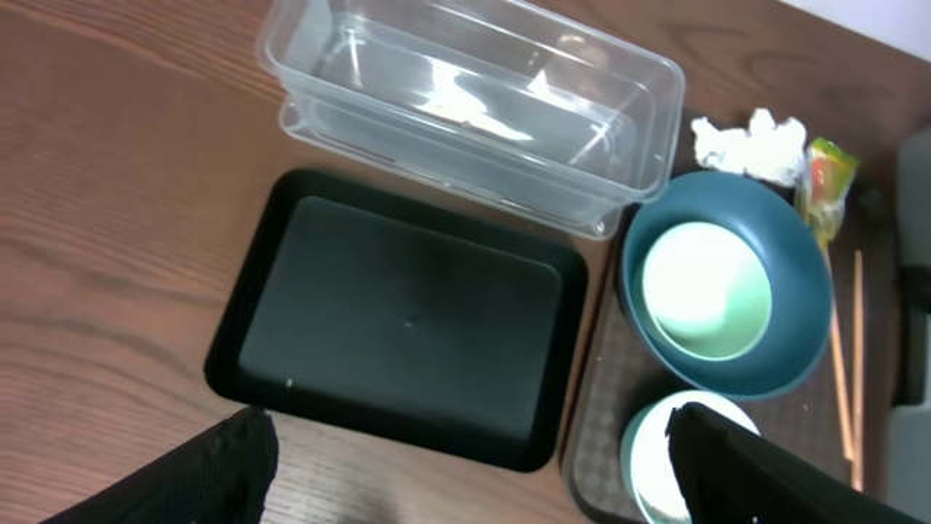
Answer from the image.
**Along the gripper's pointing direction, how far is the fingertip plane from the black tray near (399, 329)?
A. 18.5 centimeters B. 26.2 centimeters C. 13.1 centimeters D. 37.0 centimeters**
B.

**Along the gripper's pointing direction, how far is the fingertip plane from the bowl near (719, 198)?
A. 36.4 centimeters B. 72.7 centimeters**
A.

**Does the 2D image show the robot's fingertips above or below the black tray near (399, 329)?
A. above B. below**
B.

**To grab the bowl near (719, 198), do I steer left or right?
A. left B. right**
B.

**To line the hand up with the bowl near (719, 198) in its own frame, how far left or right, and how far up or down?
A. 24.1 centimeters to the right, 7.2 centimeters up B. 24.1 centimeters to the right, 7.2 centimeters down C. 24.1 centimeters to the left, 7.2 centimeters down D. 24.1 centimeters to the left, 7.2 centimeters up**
B.

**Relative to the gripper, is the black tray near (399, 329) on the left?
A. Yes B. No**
A.

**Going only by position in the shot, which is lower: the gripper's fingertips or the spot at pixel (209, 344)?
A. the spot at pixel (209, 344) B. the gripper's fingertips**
B.

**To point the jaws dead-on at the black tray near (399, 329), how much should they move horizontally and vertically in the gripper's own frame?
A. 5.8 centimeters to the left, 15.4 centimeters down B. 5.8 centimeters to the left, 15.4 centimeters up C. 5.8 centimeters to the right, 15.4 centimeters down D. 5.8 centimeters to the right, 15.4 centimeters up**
A.

